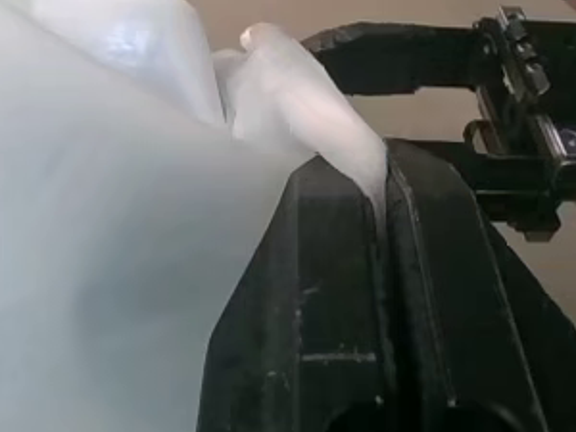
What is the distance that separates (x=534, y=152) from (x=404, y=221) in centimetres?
13.9

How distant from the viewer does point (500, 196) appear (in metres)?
0.201

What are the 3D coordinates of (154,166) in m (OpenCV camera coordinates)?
(-0.016, -0.006, 0.093)

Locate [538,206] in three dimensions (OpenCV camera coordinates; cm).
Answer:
(6.8, -0.3, 20.5)

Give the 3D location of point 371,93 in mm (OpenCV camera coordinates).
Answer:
(27, -41, 247)

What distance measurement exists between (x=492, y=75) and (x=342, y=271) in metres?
0.168

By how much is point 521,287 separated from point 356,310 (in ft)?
0.054

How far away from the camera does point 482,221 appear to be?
0.074m

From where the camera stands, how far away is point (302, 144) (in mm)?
90

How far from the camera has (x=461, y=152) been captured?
0.691 feet

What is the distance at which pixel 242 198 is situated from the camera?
0.302 ft

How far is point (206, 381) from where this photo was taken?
64 mm

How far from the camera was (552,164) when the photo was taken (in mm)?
194

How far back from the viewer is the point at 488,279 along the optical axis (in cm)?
6.7

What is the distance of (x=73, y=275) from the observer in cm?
9.1
